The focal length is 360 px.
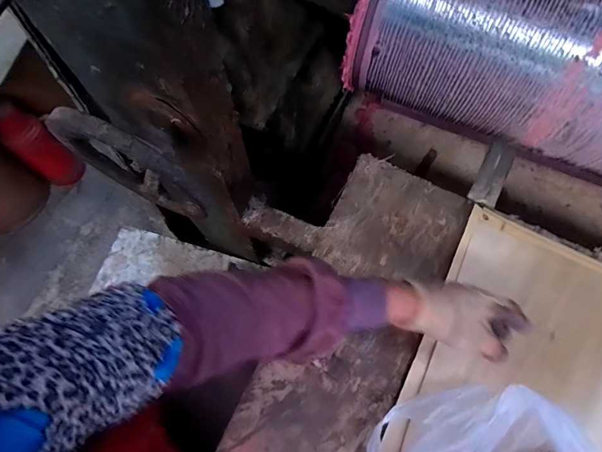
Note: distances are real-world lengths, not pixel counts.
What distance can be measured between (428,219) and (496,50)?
0.262 metres

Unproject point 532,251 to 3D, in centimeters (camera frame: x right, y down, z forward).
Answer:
(34.1, 3.8, 52.1)

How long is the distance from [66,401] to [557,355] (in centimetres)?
57.4

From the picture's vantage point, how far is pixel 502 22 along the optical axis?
1.103ft

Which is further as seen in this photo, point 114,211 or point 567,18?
point 114,211

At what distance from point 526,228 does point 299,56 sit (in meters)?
0.445

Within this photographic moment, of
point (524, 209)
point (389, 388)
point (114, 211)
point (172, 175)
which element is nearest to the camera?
point (172, 175)

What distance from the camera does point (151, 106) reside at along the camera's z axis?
1.213 ft

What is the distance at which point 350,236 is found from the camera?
1.778ft

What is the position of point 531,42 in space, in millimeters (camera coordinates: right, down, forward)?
(218, -173, 335)

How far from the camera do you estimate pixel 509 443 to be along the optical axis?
0.393 metres

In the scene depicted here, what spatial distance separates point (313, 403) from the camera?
18.64 inches

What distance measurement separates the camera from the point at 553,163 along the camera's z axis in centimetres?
92.9

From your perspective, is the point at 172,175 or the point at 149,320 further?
the point at 172,175

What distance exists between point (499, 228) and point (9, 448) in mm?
580

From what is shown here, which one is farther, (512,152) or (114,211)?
(114,211)

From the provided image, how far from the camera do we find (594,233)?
88.5 cm

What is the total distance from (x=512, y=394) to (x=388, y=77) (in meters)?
0.373

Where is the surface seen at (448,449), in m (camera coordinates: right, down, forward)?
(0.152, 0.229, 0.365)

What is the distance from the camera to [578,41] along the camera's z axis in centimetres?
32.4

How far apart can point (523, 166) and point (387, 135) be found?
0.381 metres

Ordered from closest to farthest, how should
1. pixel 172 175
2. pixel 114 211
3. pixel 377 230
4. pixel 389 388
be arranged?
pixel 172 175 < pixel 389 388 < pixel 377 230 < pixel 114 211

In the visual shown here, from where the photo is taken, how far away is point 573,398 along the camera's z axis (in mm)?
471
